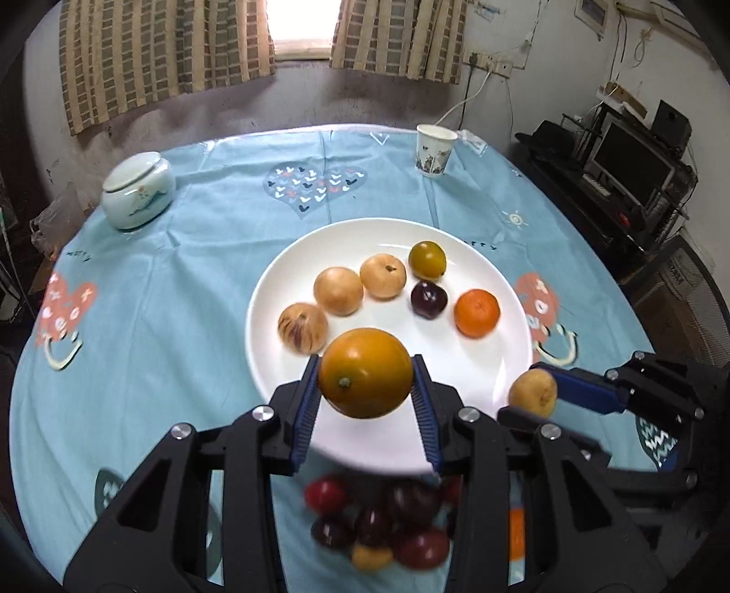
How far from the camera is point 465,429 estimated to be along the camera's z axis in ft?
0.233

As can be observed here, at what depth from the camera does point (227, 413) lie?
0.193 metres

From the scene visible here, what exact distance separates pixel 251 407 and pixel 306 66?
1036 millimetres

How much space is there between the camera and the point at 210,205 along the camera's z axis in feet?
1.175

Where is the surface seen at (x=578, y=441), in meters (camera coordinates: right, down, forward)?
(0.087, 0.062, 0.076)

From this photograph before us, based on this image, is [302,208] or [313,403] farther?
[302,208]

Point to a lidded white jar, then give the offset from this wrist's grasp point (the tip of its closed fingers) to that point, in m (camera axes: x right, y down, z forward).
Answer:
(136, 189), offset (-0.325, -0.178, 0.151)

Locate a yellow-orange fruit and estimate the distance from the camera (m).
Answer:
[365, 372], 0.092 m

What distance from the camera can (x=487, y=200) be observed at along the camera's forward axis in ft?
1.383

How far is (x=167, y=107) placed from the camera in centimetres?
67.8

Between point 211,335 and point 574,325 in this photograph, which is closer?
point 211,335

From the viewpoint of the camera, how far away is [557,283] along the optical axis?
0.316 meters

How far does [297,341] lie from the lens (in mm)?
208

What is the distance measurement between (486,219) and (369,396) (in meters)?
0.374

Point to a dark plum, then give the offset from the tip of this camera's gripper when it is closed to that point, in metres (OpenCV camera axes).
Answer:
[428,299], offset (0.058, -0.026, 0.122)

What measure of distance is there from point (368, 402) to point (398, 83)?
112.7 cm

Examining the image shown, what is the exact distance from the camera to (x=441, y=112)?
966mm

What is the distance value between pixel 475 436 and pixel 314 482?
141 millimetres

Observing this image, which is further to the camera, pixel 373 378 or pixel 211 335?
pixel 211 335

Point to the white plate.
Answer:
(465,360)

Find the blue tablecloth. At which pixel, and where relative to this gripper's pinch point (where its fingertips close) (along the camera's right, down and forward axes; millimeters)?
(159, 319), offset (-215, -4, 106)

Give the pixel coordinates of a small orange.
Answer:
(477, 313)

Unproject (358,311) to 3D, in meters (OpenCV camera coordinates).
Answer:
(-0.006, 0.020, 0.265)
